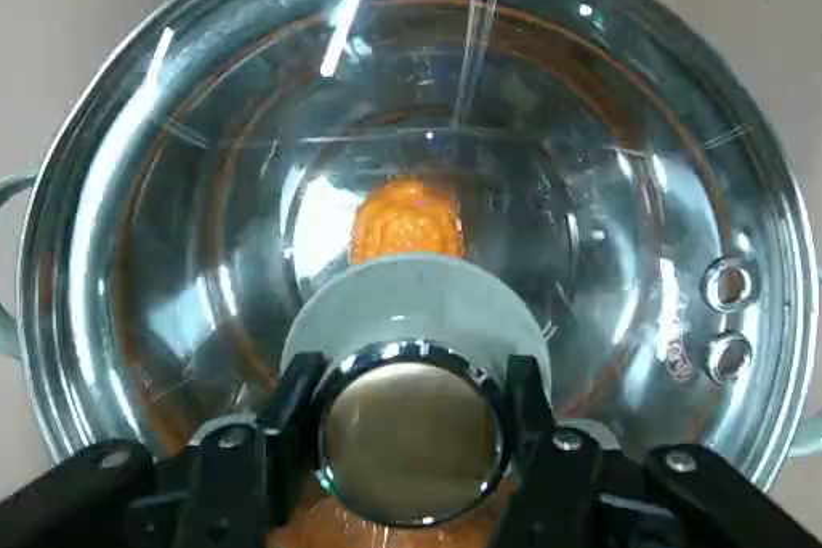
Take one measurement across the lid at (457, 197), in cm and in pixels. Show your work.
True size ~ 22.2 cm
Opposite edges: (39, 179), (803, 212)
Size in pixels = sqrt((803 - 39)**2 + (212 - 179)**2) = 765 px
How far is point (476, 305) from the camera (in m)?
0.148
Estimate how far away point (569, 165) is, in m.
0.213
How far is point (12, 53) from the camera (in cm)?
31.0
